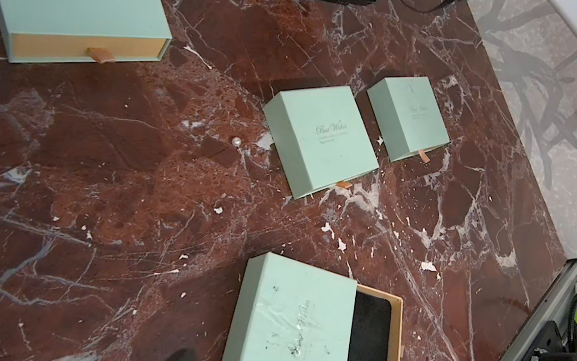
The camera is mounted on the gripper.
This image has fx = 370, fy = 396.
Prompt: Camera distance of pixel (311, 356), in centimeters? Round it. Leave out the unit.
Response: 30

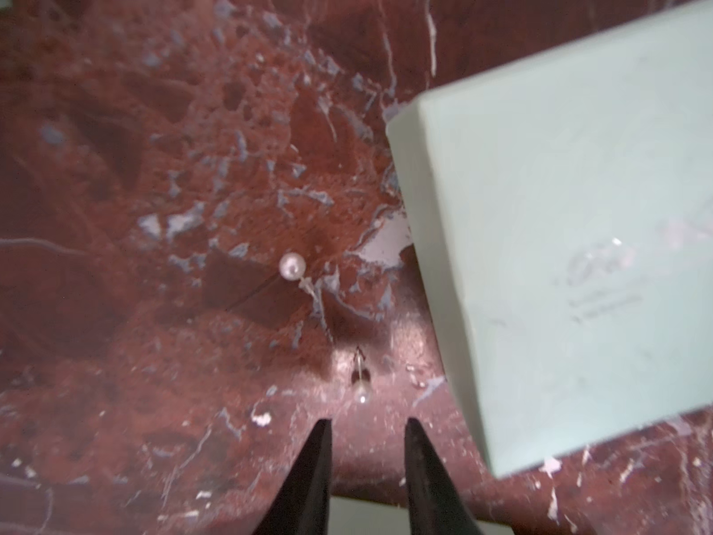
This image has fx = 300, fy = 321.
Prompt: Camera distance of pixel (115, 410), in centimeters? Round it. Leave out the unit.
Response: 11

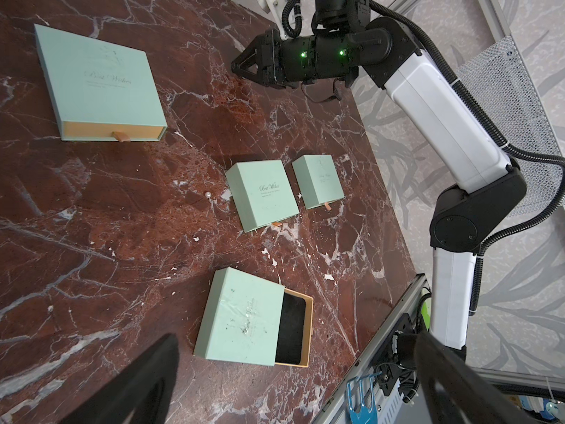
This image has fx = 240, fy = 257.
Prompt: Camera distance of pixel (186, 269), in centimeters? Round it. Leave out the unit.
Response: 29

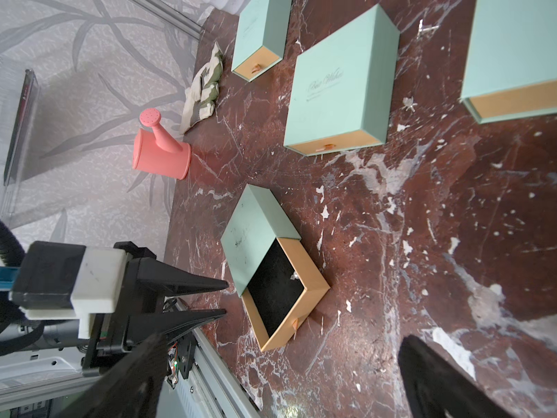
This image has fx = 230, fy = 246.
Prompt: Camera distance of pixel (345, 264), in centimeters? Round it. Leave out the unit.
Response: 21

